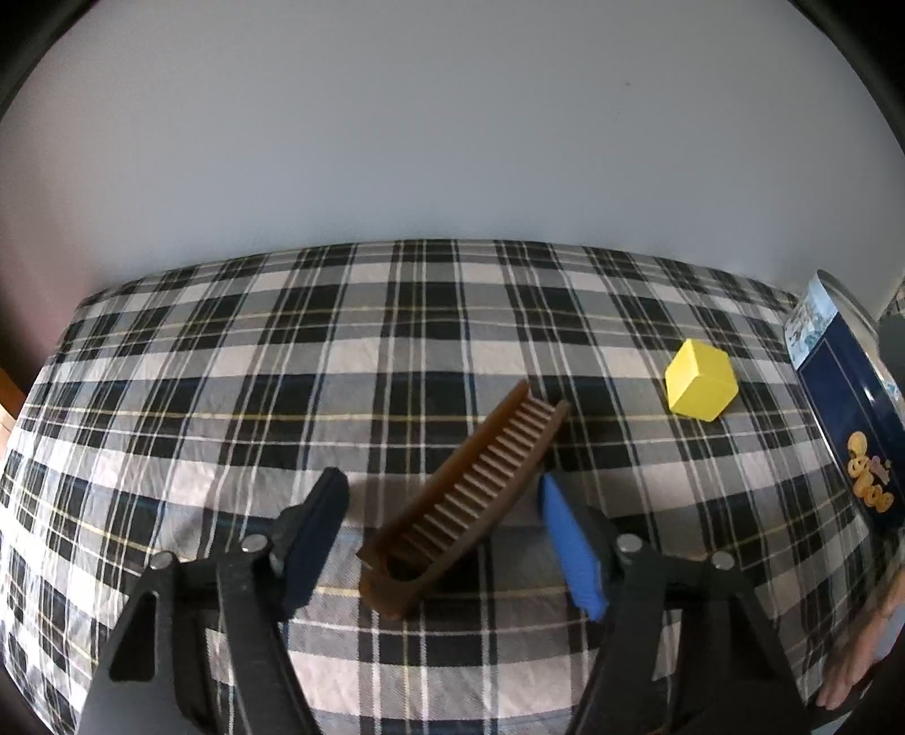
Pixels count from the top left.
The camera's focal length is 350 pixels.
Judged by distance to the camera, the brown wooden comb @ x=469, y=498 versus the plaid cloth @ x=225, y=368 is closer.
To get to the spot where the yellow cube @ x=700, y=388 is, the plaid cloth @ x=225, y=368 should go, by the camera's axes, 9.0in right, 0.4in down and 1.1in back.
Moving the yellow cube @ x=700, y=388 over to the brown wooden comb @ x=469, y=498 requires a horizontal shift in the frame to the left.
The plaid cloth @ x=225, y=368 is the target; the vertical direction the brown wooden comb @ x=469, y=498 needs to travel in the image is up.
